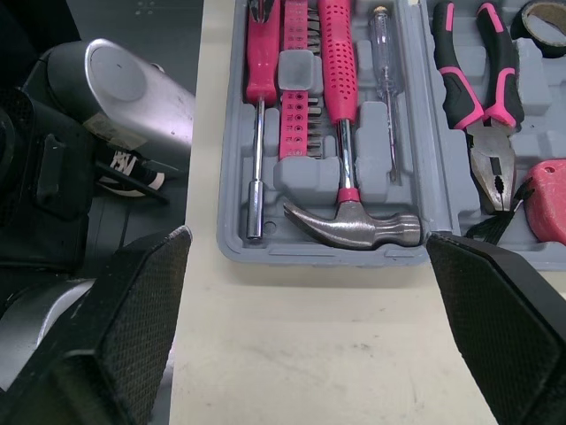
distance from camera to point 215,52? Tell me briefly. Looks like 24.4 cm.
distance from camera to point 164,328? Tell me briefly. Looks like 8.0 cm.
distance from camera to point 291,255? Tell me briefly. Looks like 18.0 cm.
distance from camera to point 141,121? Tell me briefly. Looks like 33.8 cm.
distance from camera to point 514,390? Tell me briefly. Looks like 6.5 cm.
